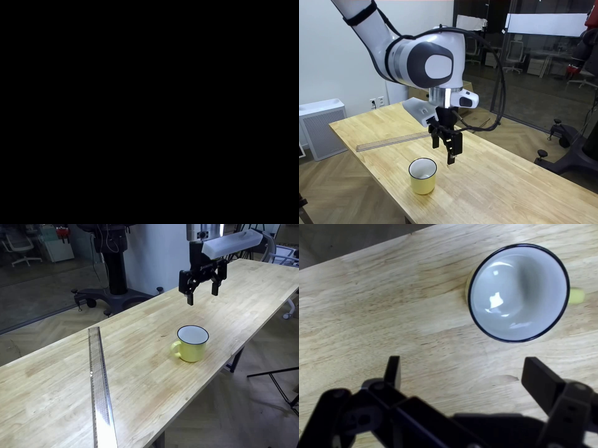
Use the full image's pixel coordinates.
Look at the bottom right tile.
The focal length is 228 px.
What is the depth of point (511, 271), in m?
0.291
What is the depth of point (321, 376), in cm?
36.6
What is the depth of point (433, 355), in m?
0.339
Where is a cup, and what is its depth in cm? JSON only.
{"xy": [518, 293], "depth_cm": 29.8}
